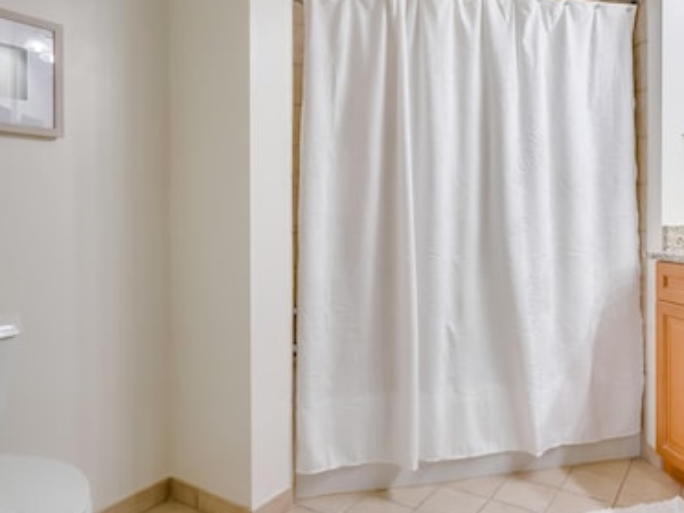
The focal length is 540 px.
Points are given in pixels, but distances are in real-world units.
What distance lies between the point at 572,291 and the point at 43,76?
1913 mm

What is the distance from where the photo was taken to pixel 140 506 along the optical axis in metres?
1.93

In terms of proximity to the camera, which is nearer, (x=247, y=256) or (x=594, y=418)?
(x=247, y=256)

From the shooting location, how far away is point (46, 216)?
1653mm

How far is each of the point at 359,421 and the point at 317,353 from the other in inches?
11.8

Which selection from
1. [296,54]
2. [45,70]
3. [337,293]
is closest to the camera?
[45,70]

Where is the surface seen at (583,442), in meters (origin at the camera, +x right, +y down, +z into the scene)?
(0.96, 0.73, 2.10)

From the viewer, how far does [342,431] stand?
1.94 metres

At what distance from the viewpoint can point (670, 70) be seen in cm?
193

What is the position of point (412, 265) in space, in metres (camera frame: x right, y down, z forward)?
(0.25, 0.03, 1.85)

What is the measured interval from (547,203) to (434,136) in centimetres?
51

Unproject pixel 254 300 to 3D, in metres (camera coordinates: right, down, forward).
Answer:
(-0.27, 0.13, 1.74)

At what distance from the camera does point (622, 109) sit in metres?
1.99

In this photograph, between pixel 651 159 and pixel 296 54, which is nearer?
pixel 651 159

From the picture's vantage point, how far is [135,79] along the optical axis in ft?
5.94

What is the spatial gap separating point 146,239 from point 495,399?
1.38 metres

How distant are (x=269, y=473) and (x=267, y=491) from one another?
0.06 m

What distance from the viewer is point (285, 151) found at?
70.4 inches

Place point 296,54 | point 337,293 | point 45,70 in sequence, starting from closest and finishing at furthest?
point 45,70, point 337,293, point 296,54

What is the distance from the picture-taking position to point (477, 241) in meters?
1.96

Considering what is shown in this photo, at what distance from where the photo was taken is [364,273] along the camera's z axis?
6.19 ft

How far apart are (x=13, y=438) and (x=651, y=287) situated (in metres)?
2.20

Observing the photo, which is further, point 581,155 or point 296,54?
point 296,54
